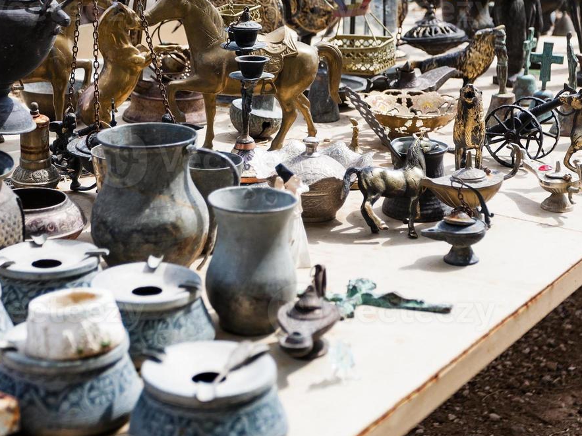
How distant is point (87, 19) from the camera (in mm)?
4350

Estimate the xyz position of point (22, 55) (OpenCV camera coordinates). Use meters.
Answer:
(-0.58, -0.35, 2.07)

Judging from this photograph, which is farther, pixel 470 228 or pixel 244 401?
pixel 470 228

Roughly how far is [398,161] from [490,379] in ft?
4.36

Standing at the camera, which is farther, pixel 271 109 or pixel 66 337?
pixel 271 109

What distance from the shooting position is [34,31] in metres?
2.05

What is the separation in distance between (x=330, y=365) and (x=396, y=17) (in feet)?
9.49

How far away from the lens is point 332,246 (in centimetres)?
232

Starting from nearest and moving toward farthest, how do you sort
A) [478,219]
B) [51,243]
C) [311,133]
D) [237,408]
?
[237,408]
[51,243]
[478,219]
[311,133]

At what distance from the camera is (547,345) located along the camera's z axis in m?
3.78

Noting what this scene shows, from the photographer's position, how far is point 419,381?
167 cm

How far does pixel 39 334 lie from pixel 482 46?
225cm

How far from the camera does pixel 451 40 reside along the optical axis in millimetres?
3793

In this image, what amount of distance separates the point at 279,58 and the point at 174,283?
4.14ft

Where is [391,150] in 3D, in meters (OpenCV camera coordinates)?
(0.27, -0.18, 2.59)

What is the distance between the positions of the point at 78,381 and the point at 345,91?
1862 millimetres

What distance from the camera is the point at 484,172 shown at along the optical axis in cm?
236

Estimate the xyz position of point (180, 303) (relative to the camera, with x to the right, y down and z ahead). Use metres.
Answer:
(-0.19, 0.15, 1.66)

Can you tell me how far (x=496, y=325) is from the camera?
1862 millimetres

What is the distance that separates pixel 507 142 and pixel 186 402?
70.0 inches

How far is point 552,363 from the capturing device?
3641 mm

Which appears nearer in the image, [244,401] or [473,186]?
[244,401]

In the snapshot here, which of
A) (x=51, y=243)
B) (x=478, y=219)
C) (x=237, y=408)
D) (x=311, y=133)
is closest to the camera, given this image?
(x=237, y=408)
